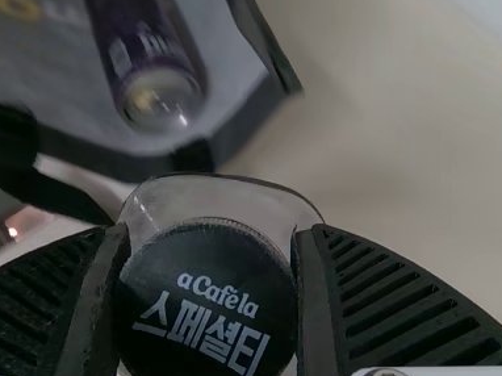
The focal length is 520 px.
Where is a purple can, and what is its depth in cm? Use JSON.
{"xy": [151, 78], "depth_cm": 34.1}
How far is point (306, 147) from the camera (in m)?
0.396
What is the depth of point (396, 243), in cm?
36.0
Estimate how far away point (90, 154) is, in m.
0.353
